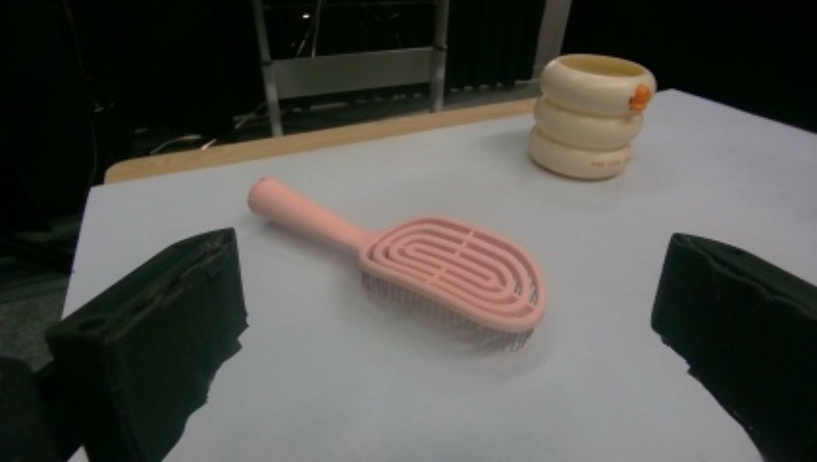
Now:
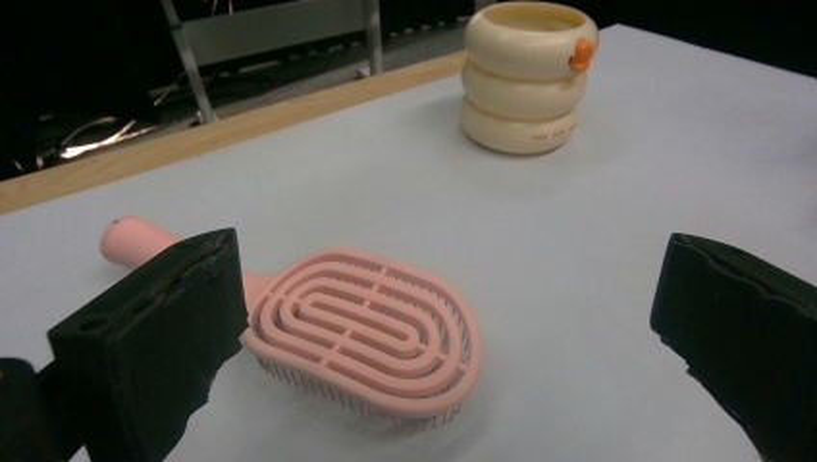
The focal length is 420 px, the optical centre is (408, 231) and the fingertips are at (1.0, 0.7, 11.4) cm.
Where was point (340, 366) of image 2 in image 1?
[440, 286]
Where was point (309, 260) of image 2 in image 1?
[411, 222]
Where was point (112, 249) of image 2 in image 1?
[258, 200]
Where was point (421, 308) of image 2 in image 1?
[499, 261]
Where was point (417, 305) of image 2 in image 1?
[496, 258]
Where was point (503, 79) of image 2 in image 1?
[572, 113]
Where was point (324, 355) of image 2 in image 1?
[428, 278]
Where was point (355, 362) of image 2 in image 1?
[451, 286]
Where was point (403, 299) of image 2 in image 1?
[486, 253]
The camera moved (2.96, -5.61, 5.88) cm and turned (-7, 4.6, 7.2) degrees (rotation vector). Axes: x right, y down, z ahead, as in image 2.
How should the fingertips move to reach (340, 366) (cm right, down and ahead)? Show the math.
Same point in image 1: (440, 286)
Lens distortion: small
Corrected for the turn = (440, 286) rotated by (7, -4.6, -7.2) degrees = (410, 232)
Parallax in y = 232 - 366 = -134 px
Pixels from centre = 232 - 231 = 1 px
Depth = (focal length × move down - pixels from centre × move ahead) / parallax = (420 × (-5.61) - 1 × 5.88) / (-134) = (-2356.2 - 5.88) / (-134) = -2362.08 / (-134) = 17.6 cm
Right of the camera = (x - centre x) × depth / focal length = (340 - 408) × 17.6 / 420 = -2.8 cm
Down from the camera = (y - centre y) × depth / focal length = (366 - 231) × 17.6 / 420 = 5.7 cm
Offset = (right, down, depth) - fingertips = (-2.8, 5.7, 17.6) - (1.0, 0.7, 11.4) = (-3.8, 5.0, 6.2) cm
Between the fingers? no
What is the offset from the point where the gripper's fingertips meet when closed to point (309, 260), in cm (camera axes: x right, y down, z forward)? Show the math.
Same point in image 1: (411, 222)
Lens distortion: small
Corrected for the turn = (411, 222) rotated by (7, -4.6, -7.2) degrees = (373, 172)
Parallax in y = 172 - 260 = -88 px
Pixels from centre = 172 - 231 = -59 px
Depth = (focal length × move down - pixels from centre × move ahead) / parallax = (420 × (-5.61) - (-59) × 5.88) / (-88) = (-2356.2 - (-346.92)) / (-88) = -2009.28 / (-88) = 22.8 cm
Right of the camera = (x - centre x) × depth / focal length = (309 - 408) × 22.8 / 420 = -5.4 cm
Down from the camera = (y - centre y) × depth / focal length = (260 - 231) × 22.8 / 420 = 1.6 cm
Offset = (right, down, depth) - fingertips = (-5.4, 1.6, 22.8) - (1.0, 0.7, 11.4) = (-6.4, 0.9, 11.4) cm
Between the fingers? no
